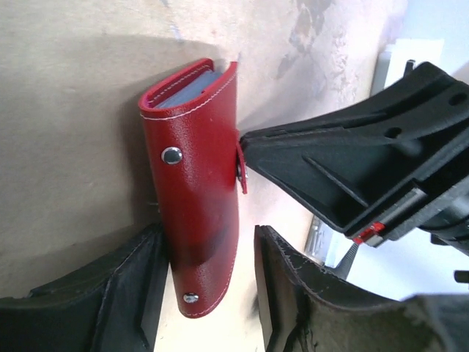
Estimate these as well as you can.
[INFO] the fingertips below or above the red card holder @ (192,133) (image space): below
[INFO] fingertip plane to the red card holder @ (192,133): 6 mm
